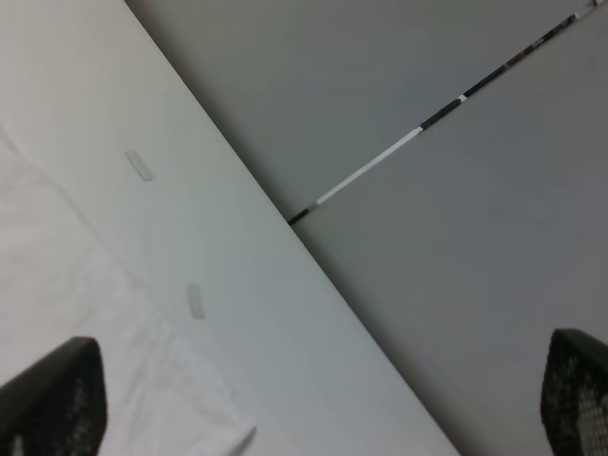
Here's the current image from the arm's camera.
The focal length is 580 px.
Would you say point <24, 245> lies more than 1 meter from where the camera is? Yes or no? No
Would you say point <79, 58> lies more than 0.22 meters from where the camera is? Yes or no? Yes
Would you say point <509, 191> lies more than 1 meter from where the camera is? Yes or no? No
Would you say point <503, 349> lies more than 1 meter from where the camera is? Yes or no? No
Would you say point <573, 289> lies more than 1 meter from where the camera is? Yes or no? No
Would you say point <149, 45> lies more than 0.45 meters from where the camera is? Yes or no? Yes
